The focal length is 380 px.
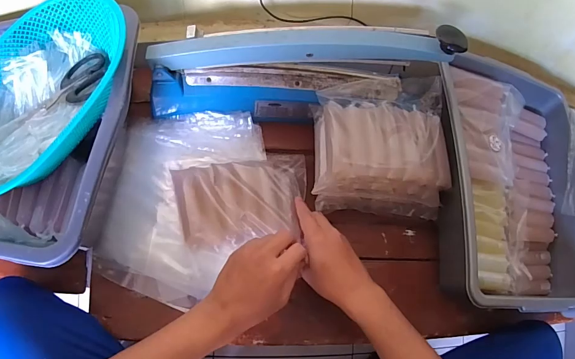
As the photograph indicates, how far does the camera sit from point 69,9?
16.75 inches

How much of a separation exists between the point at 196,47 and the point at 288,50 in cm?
11.5

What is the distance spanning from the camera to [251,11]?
0.566 m

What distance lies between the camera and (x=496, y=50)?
618 millimetres

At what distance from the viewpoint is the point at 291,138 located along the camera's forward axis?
1.864ft

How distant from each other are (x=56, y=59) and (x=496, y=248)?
2.308 feet

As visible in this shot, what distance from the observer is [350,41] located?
0.446 metres

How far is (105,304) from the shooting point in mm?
435

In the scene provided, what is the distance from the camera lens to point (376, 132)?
491 mm

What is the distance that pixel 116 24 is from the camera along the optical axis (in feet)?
1.297

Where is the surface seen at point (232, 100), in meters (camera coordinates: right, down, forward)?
(-0.075, -0.114, 0.529)

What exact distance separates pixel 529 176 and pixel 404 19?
0.331 metres

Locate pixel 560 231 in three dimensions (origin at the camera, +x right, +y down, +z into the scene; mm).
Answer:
(499, 60, 547)

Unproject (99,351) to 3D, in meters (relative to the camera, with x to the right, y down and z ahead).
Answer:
(-0.216, 0.195, 0.363)

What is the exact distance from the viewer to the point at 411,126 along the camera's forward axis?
1.656 feet

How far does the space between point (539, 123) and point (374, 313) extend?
52.0 centimetres

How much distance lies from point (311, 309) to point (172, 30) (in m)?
0.479
